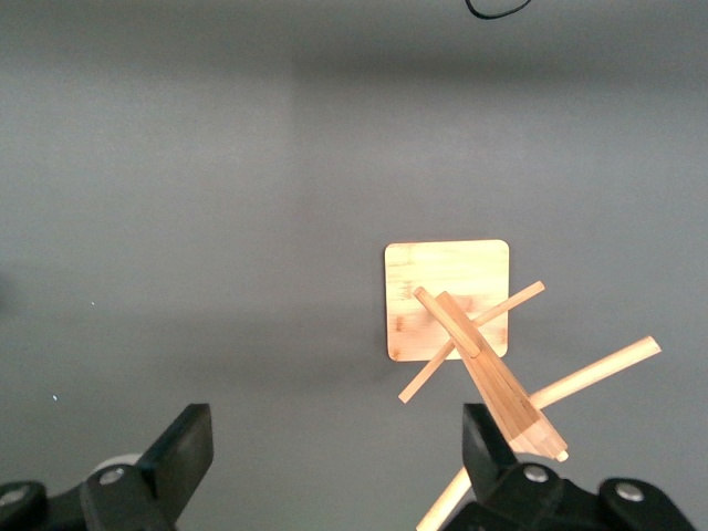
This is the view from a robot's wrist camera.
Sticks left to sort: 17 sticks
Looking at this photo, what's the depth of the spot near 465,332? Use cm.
35.5 cm

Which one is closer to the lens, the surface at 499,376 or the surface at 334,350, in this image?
the surface at 499,376

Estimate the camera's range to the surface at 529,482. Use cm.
10.1 cm

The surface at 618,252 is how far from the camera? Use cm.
56.8 cm

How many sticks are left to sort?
17 sticks

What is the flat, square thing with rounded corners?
It looks like a small wooden board.

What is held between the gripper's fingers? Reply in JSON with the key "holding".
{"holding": null}

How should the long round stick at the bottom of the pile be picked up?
Lift off the pieces resting on it first, then grip it across its width.

